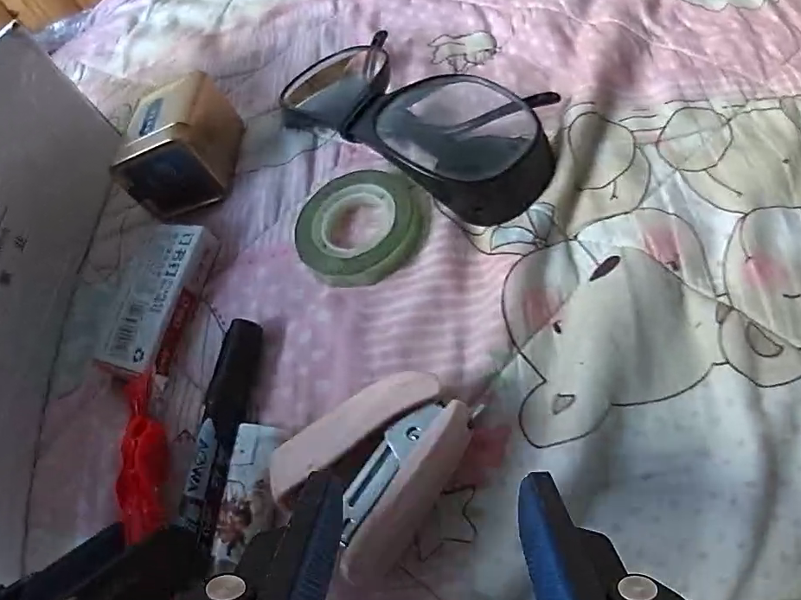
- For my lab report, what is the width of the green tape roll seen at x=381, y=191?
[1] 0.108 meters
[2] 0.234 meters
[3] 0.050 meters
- 3
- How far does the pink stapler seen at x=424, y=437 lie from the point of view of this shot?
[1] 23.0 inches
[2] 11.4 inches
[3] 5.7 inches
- 3
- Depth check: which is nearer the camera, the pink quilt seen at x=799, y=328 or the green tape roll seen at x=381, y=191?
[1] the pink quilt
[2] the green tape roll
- 1
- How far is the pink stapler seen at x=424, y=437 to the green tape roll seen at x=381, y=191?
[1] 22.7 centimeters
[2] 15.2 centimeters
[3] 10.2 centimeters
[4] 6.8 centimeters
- 3
